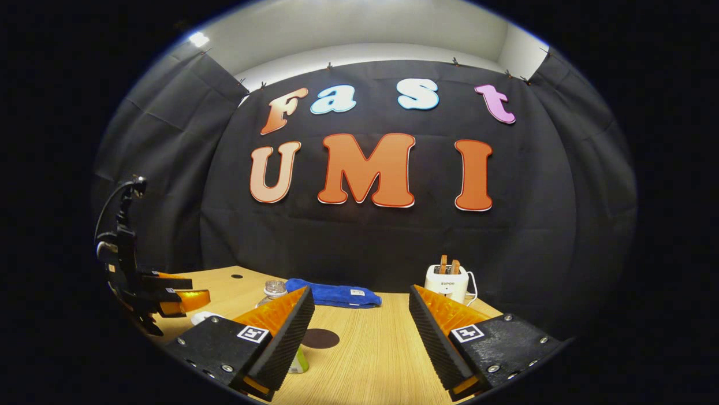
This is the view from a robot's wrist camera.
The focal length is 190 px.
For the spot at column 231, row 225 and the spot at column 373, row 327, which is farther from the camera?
spot at column 231, row 225
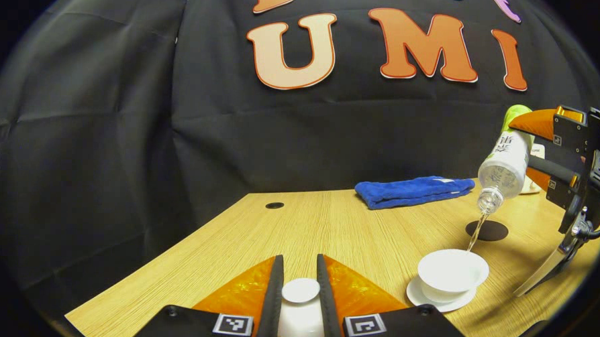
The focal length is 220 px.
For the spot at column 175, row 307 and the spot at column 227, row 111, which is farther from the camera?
spot at column 227, row 111
